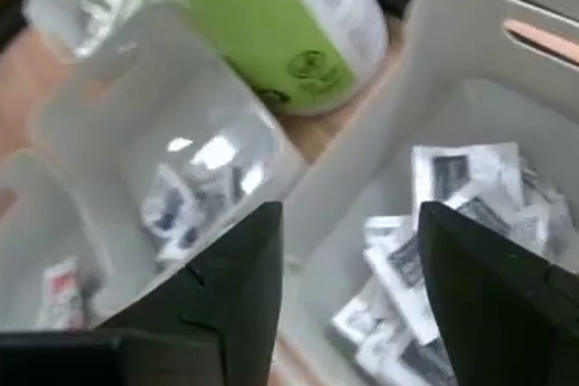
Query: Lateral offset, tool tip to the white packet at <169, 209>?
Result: left 4.4 inches
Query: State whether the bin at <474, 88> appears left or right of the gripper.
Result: right
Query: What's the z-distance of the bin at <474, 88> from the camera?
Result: approx. 12.0 inches
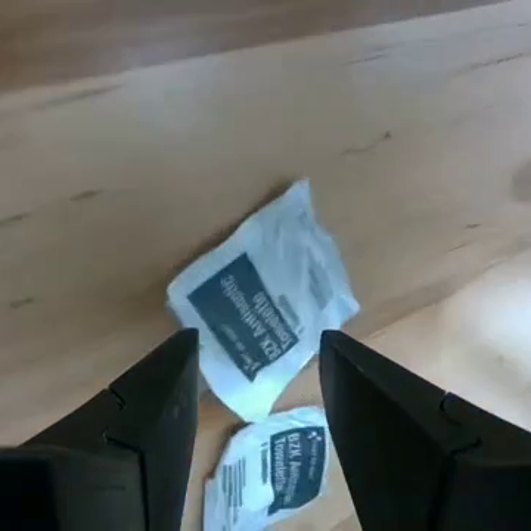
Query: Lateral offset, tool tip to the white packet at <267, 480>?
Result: right 0.3 inches
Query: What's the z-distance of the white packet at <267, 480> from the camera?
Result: approx. 6.2 inches
